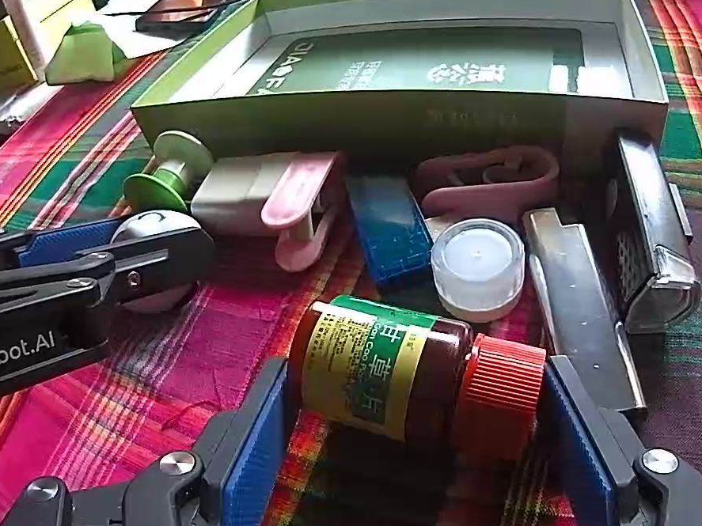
Edge to edge, the bottle located at [404, 375] spans 2.9 centimeters.
Measured from the camera, the bottle located at [404, 375] is 10.1 centimeters away.
